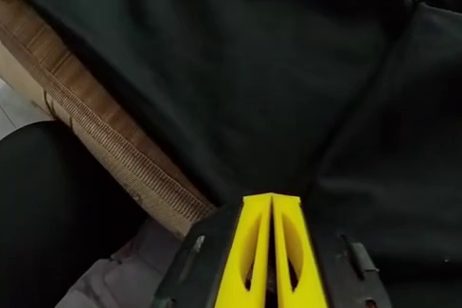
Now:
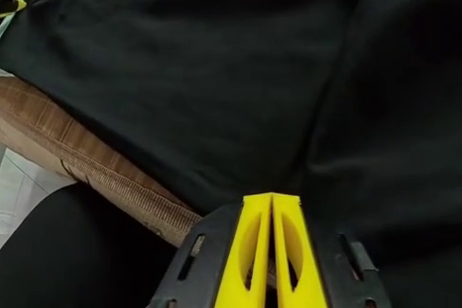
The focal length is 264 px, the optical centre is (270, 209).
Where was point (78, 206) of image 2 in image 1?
[51, 146]
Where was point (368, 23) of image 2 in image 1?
[402, 61]
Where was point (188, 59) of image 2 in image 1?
[220, 31]
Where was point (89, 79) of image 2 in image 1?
[104, 15]
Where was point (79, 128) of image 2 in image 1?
[76, 65]
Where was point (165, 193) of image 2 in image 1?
[161, 164]
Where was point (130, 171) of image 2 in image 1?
[127, 128]
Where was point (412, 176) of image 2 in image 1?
[401, 214]
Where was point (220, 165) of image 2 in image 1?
[229, 153]
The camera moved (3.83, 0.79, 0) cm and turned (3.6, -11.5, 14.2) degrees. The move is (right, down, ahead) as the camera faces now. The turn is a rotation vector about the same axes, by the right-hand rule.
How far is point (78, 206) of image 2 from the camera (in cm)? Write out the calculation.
Match in image 1: (51, 146)
Lens distortion: too large to triangulate
Depth ≈ 27.3 cm
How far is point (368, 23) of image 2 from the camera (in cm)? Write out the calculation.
Match in image 1: (402, 61)
Lens distortion: too large to triangulate
Depth ≈ 18.6 cm
